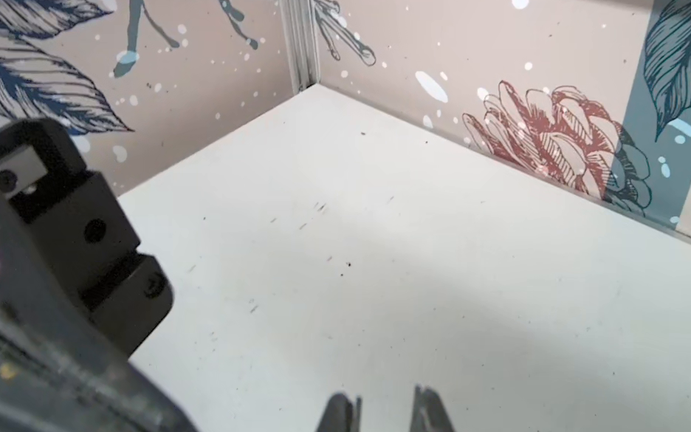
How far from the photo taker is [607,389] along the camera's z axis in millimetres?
446

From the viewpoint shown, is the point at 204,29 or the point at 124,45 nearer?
the point at 124,45

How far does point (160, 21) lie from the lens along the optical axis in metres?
0.705

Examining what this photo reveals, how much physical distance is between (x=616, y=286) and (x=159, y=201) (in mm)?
559

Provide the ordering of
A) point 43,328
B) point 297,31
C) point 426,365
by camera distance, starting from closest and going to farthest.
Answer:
point 43,328, point 426,365, point 297,31

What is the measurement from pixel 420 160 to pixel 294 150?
0.613 feet

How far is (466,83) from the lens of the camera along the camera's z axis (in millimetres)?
696

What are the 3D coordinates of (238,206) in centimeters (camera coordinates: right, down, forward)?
(-13.5, -1.6, 66.3)

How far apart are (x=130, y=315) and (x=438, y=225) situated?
47.2cm

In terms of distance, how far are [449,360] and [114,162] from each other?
21.53 inches

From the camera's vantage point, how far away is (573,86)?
58.9 cm

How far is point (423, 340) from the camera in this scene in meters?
0.500

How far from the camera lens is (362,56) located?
81.7 cm

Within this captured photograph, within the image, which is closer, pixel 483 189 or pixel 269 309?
pixel 269 309

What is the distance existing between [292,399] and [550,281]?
0.282 meters

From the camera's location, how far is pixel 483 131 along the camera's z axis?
0.719 m

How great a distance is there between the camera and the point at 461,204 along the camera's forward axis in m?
0.627

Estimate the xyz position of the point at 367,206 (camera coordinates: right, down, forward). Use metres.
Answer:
(0.030, -0.015, 0.640)

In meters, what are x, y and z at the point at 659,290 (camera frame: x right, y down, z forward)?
(0.325, 0.070, 0.508)

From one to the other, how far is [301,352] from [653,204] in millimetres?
448

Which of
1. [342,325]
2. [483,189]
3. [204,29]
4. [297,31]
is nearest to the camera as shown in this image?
[342,325]

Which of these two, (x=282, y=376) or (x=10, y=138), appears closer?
(x=10, y=138)

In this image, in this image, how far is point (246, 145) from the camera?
760 mm
